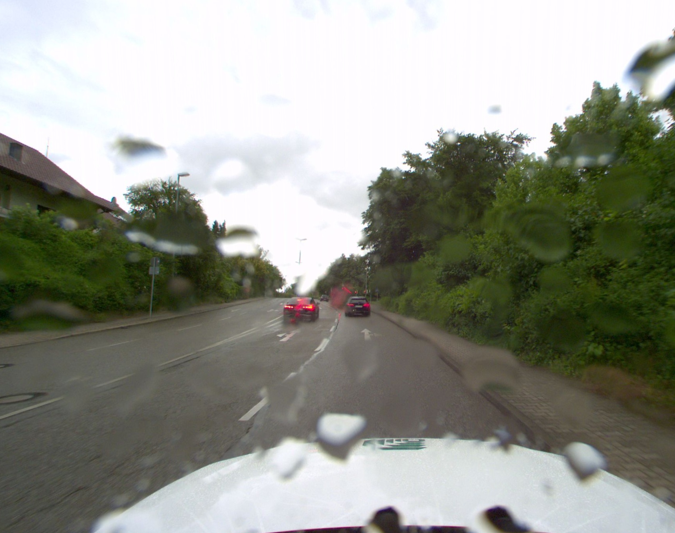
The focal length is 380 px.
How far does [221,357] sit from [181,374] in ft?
6.64

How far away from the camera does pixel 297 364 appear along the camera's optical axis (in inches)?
337

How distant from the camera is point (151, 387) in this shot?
689cm

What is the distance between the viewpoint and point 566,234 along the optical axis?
26.6 feet

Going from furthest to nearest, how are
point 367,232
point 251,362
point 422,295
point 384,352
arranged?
point 367,232, point 422,295, point 384,352, point 251,362

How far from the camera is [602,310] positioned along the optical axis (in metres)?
6.05

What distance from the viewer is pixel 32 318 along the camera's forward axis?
16.6 meters

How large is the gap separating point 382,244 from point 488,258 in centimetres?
3291

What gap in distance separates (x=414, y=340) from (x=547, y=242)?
224 inches

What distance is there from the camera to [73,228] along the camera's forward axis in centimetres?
2687

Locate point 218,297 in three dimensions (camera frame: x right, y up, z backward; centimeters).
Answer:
(-1405, -391, -4899)

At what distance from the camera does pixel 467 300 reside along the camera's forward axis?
1225 cm

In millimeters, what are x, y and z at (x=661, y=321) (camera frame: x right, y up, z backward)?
(4148, -679, -4319)

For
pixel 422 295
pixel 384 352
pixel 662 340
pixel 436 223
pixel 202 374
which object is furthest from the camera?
pixel 436 223

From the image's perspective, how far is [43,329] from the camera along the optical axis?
17381 mm

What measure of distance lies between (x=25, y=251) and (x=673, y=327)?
23988 mm

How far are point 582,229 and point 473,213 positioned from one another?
79.9 ft

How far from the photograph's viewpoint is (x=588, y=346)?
19.1 ft

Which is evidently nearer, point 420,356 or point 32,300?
point 420,356

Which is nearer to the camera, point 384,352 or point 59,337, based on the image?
point 384,352

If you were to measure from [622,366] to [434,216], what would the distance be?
1059 inches

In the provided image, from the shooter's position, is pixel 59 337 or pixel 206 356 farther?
pixel 59 337

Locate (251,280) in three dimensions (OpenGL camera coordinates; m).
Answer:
(-16.16, -2.87, -77.95)
